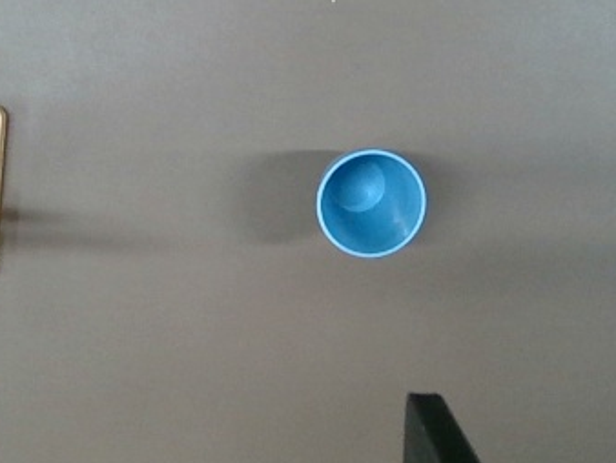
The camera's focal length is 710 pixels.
Query: Tell me the distance between the cup located at (369, 201) and pixel (367, 226). Answer in a sentence.
Result: The actual distance between the cup located at (369, 201) and pixel (367, 226) is close to 3.8 centimeters.
Query: Please tell me the depth of the cup located at (369, 201) as seen from the camera. Answer in a sentence.
Result: The camera is separated from the cup located at (369, 201) by 62.2 centimeters.
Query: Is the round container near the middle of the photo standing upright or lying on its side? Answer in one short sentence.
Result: It is standing upright with its open top facing the camera.
Query: Can you tell how far pixel (115, 113) is from the camera? Answer in a sentence.
Result: In this image, the depth of pixel (115, 113) is roughly 59.9 centimeters.
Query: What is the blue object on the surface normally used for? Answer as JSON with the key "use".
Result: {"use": "holding drinks"}
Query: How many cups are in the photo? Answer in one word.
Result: One
